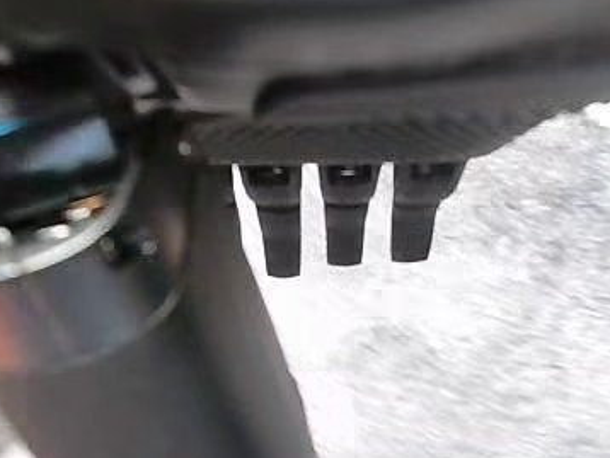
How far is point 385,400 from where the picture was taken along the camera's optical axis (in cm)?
47.4

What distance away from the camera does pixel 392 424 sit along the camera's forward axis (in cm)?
46.5

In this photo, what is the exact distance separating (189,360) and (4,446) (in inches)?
24.54

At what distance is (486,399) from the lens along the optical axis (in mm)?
452

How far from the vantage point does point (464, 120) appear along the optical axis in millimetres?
65

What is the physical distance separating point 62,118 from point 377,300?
0.47m

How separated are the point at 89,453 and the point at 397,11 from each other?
0.206 ft

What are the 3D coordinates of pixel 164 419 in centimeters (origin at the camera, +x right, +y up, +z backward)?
(-1.9, -2.5, -6.4)

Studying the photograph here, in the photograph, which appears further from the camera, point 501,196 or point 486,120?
point 501,196

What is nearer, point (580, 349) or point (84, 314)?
point (84, 314)

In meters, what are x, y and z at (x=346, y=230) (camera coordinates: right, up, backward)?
(0.012, -0.001, -0.160)

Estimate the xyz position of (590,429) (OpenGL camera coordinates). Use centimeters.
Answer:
(24.4, -17.2, -42.6)

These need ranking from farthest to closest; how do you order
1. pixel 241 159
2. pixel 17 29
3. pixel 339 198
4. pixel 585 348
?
pixel 585 348
pixel 339 198
pixel 241 159
pixel 17 29

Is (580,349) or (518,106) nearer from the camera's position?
(518,106)

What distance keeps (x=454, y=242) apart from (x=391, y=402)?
0.17 meters

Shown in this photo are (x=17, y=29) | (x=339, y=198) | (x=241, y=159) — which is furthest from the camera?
(x=339, y=198)

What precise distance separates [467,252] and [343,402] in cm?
19.0

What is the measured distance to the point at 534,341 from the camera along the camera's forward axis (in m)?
0.46

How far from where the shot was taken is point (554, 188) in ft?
1.68

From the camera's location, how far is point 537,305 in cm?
47.1

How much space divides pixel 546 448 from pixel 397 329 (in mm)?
165

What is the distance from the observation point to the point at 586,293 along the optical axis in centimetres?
46.5

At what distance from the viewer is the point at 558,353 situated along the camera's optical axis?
1.483 ft
